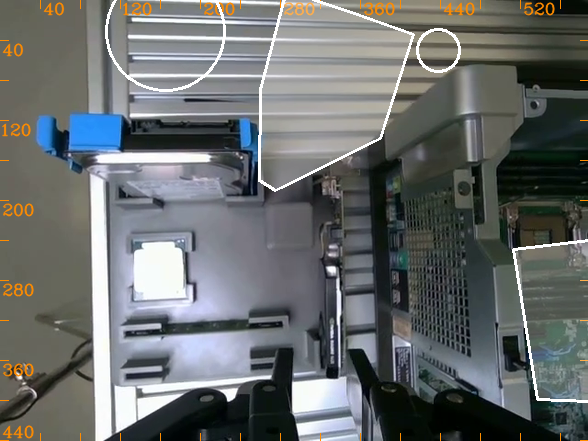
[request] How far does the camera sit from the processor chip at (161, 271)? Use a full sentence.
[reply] The camera sees the processor chip at (161, 271) at a depth of 12.7 inches.
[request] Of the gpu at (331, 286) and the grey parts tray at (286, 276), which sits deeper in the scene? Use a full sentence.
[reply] From the camera's viewpoint, the farther of the gpu at (331, 286) and the grey parts tray at (286, 276) is the grey parts tray.
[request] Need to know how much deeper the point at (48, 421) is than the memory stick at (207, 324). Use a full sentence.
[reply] The range offset of the point at (48, 421) beyond the memory stick at (207, 324) is 30.4 inches.
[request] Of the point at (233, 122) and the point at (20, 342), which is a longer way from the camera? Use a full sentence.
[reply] Of the point at (233, 122) and the point at (20, 342), the one farther from the camera is the point at (20, 342).
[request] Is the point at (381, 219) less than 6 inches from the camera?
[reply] no
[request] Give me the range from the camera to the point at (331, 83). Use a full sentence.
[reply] The distance from the camera to the point at (331, 83) is 14.8 inches.
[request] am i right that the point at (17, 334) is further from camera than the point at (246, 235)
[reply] yes
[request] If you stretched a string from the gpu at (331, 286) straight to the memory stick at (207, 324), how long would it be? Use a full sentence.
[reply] The distance separating the gpu at (331, 286) and the memory stick at (207, 324) is roughly 5.1 inches.
